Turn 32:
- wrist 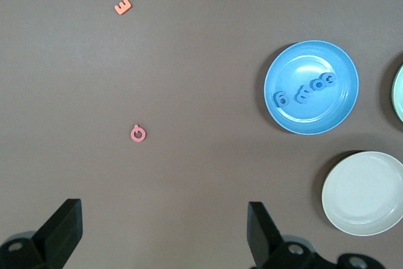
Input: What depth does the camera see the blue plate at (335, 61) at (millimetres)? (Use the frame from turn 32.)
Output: Estimated at 588mm.
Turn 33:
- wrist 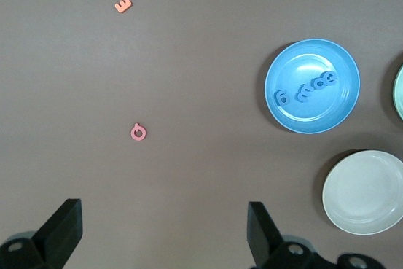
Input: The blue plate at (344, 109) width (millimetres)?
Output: Close to 198mm.
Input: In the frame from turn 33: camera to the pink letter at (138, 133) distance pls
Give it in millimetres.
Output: Its depth is about 622mm.
